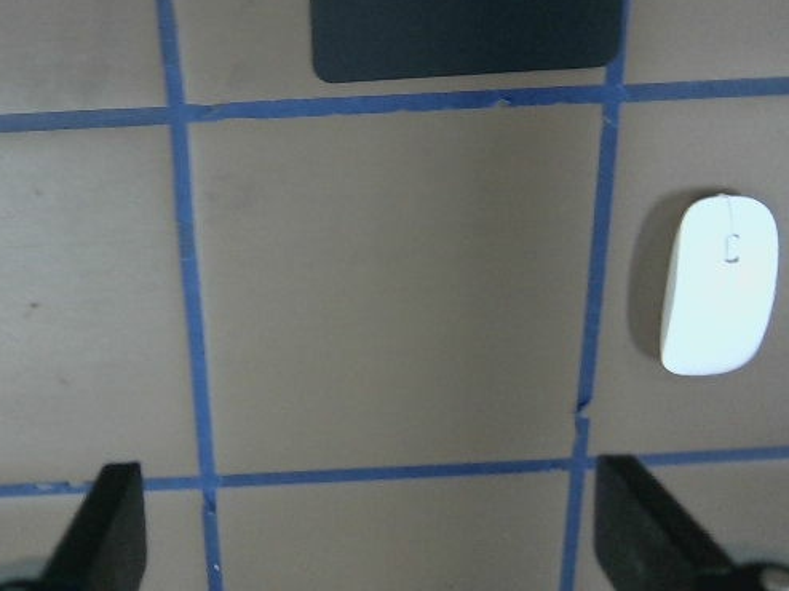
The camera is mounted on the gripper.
### With depth held fixed, what translation aligns the gripper with the white mouse? (Unit: centimetres) Return JSON. Count right and up as positive.
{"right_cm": 20.4, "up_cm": 0.1}

### how much further does the gripper need to advance to be level with the white mouse
(Unit: centimetres) Return JSON.
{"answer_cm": 23.0}

